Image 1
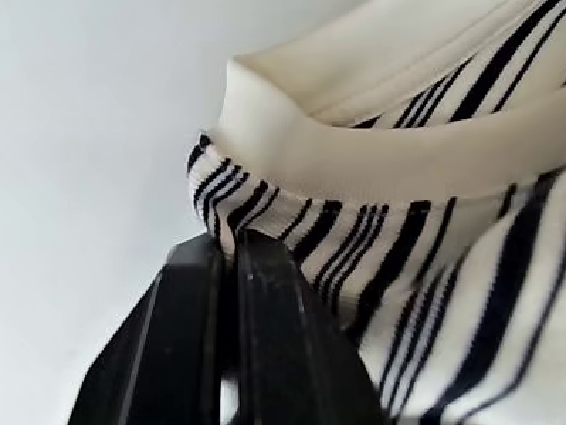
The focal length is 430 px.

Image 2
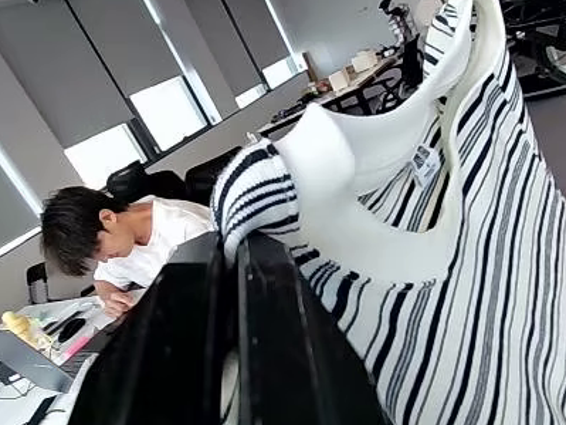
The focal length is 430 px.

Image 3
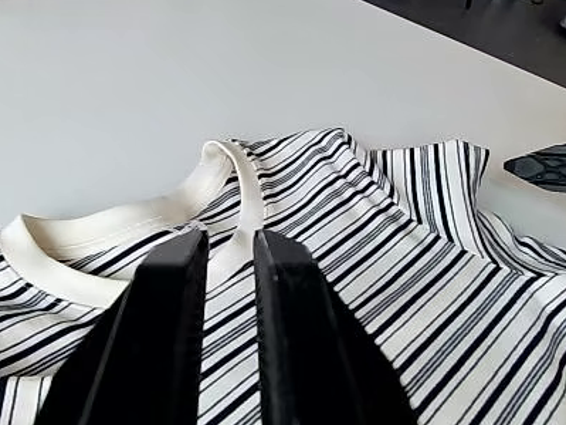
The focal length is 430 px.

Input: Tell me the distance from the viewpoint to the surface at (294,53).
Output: 474 mm
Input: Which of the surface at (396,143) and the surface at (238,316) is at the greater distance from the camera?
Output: The surface at (396,143)
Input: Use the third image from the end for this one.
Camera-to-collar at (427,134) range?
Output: 107 mm
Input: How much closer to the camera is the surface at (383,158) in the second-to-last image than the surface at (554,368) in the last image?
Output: 85 mm
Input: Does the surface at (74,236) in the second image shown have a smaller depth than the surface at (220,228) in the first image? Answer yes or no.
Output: No
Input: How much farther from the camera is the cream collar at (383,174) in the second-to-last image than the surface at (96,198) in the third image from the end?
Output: 41 mm
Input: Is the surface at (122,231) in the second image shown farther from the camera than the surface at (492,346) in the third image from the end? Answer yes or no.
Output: Yes
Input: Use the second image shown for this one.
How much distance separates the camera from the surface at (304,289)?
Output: 72 mm
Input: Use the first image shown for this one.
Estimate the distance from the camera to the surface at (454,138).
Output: 107 mm
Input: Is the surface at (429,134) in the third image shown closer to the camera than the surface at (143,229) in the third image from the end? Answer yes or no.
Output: No
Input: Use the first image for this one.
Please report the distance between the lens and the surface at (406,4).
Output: 115 mm
